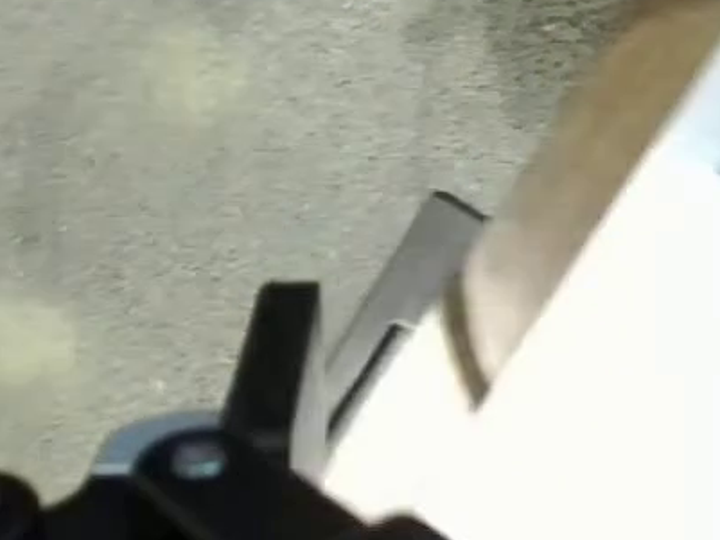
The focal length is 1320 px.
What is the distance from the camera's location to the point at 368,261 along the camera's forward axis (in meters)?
1.113

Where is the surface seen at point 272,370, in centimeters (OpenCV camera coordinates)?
(-0.9, 1.0, 13.9)

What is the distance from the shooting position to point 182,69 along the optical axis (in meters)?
1.173

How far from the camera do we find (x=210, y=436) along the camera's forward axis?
123 millimetres

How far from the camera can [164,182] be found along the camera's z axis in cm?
118.0

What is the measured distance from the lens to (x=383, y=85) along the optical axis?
43.54 inches

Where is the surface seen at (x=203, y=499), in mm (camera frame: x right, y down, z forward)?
(-13, 19, 114)

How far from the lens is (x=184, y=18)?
117.0 centimetres

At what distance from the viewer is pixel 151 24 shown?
3.878 ft

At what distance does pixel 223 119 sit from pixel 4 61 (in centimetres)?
23.4

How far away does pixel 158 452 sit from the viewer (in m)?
0.120

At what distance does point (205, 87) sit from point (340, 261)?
0.200 metres

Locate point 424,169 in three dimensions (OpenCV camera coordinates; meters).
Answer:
(0.055, -0.085, 1.094)

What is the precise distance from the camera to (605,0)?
1036 mm
